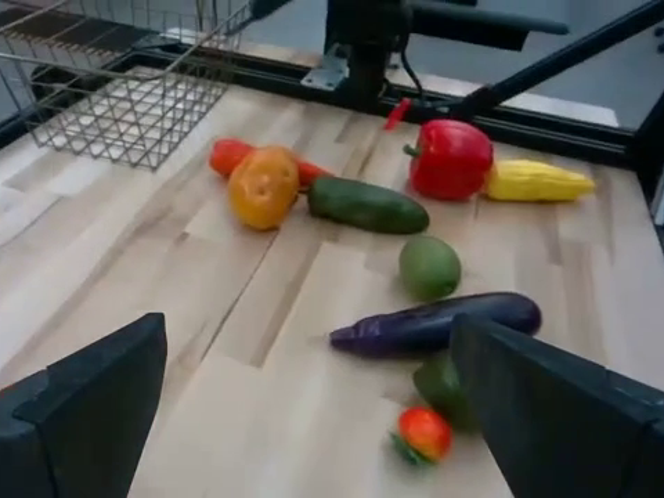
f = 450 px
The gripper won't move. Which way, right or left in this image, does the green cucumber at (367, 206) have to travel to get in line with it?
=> left
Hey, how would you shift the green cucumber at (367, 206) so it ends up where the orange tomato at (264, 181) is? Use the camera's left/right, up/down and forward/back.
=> left by 10.0cm / up by 2.2cm / back by 1.8cm
